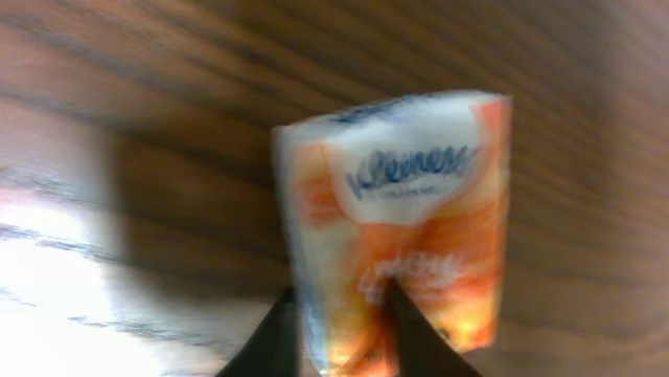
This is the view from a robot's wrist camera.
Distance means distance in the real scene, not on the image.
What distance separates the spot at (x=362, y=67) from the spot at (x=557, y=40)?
About 0.077 m, straight-line.
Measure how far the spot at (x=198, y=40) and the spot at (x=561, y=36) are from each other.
approx 0.119 m
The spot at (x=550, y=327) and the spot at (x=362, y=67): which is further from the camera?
The more distant is the spot at (x=550, y=327).
